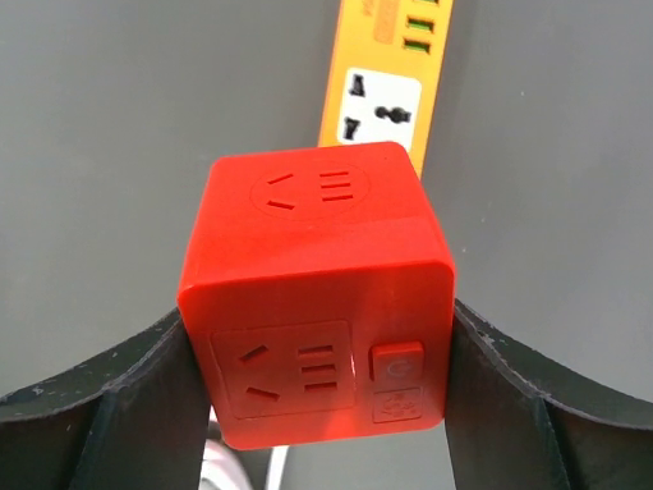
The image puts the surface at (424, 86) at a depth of 22.5 cm.
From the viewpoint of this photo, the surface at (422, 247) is 10.3 cm away.
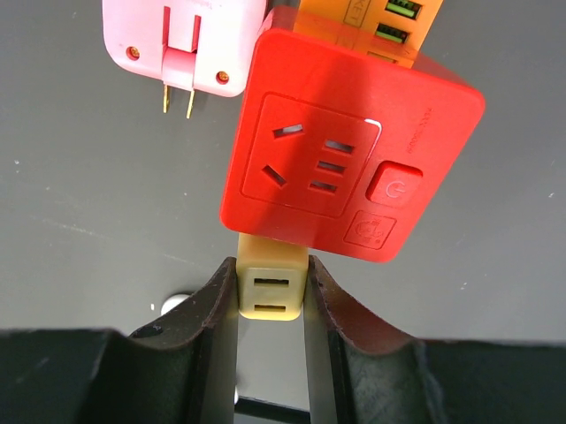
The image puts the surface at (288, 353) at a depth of 32.0 cm.
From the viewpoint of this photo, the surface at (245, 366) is 33.5 cm away.
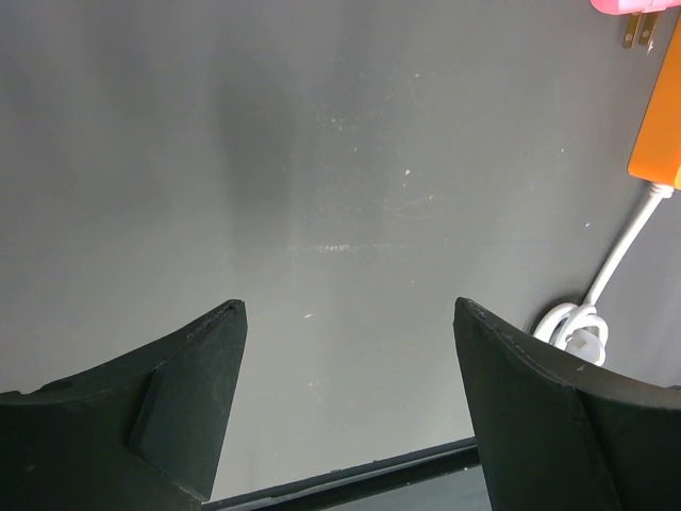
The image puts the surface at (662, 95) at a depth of 23.7 cm.
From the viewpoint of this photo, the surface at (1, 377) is 18.4 cm away.
